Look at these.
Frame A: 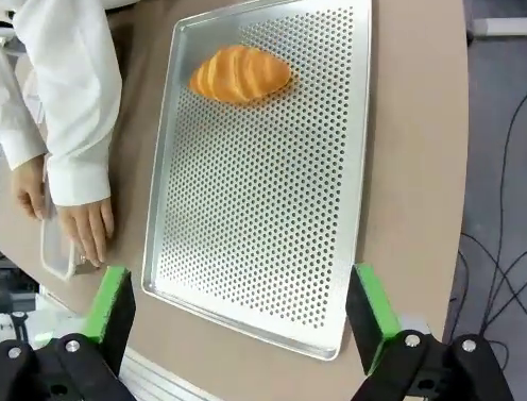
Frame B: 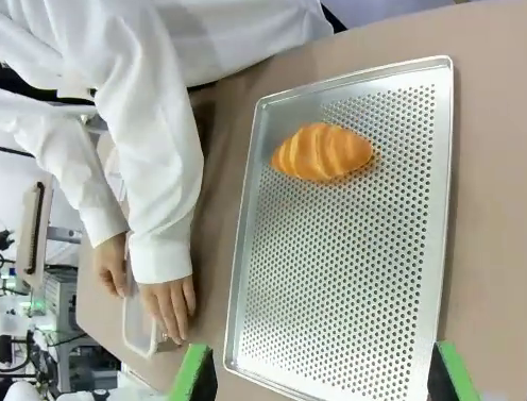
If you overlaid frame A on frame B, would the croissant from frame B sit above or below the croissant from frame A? below
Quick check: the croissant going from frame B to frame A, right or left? left
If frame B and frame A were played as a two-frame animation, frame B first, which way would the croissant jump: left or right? left
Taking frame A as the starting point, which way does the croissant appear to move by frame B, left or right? right
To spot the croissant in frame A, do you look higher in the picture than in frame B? yes
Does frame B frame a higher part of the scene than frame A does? yes
